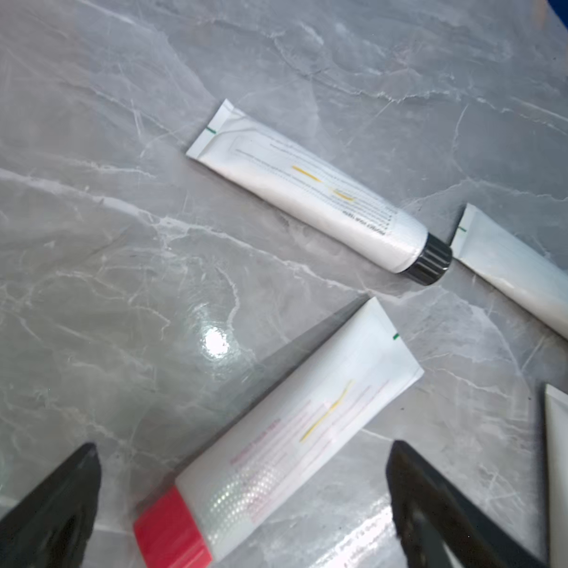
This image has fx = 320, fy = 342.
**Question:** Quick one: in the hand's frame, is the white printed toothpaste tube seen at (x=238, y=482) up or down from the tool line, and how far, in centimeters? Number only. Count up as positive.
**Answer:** -3.4

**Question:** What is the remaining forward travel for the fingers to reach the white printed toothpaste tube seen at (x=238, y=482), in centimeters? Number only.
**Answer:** 1.5

